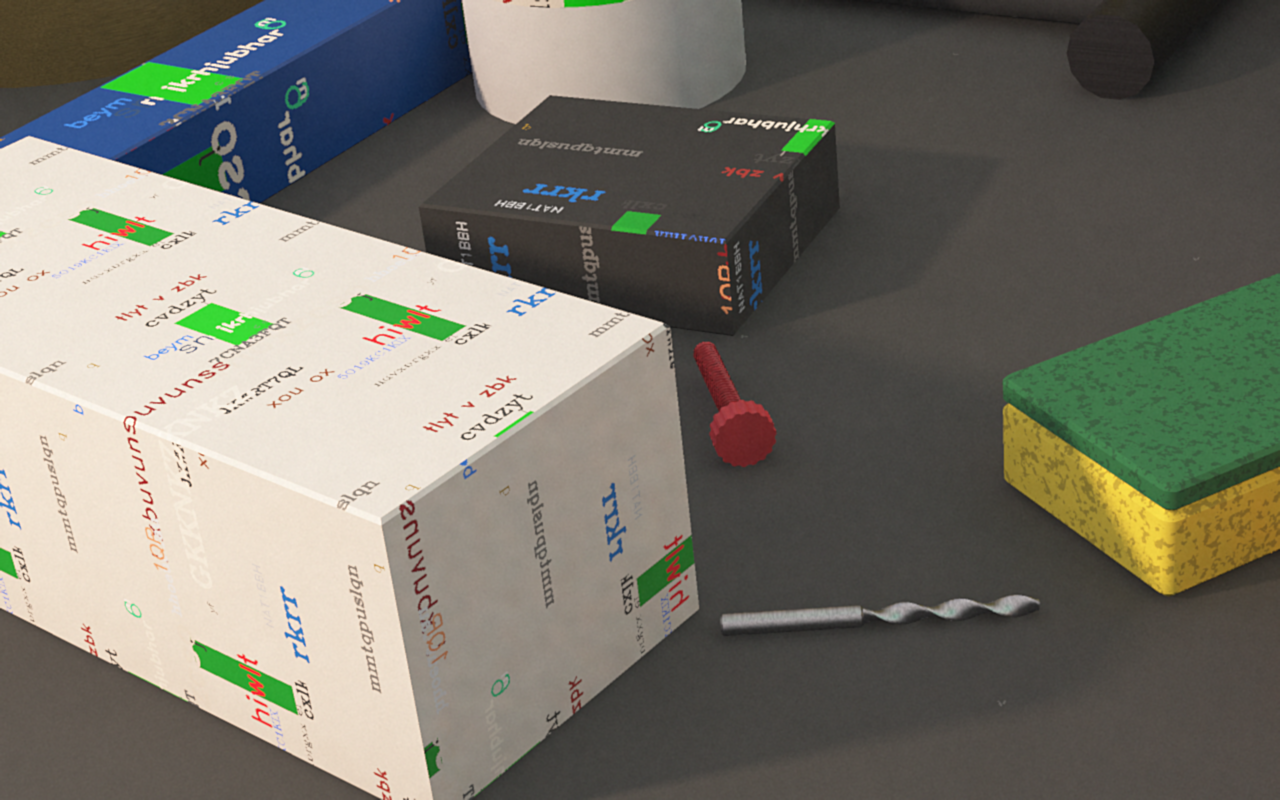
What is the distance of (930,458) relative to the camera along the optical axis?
1.627 feet

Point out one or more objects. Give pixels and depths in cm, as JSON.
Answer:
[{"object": "bolt", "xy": [737, 418], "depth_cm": 49.4}, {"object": "box", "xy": [642, 206], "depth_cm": 56.1}]

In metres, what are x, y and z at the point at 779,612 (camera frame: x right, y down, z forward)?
(0.028, 0.043, 0.443)

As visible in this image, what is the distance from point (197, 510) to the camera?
406mm

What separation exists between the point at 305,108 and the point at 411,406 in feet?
0.915

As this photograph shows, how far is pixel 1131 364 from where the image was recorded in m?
0.469

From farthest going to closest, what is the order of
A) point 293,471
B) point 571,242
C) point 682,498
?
point 571,242 > point 682,498 > point 293,471

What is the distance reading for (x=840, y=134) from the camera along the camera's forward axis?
655mm

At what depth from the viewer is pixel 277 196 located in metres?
0.656

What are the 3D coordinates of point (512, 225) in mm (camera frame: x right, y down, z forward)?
(-33, -45, 566)

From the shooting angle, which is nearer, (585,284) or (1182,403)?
(1182,403)

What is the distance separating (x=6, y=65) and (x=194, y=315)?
1.144 ft

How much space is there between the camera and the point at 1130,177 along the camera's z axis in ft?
2.002

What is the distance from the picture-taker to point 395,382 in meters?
0.410

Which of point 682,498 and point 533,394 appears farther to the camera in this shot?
point 682,498

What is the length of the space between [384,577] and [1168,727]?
14.8cm

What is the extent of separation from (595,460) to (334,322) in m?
0.062

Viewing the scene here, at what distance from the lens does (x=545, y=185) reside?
0.578 m
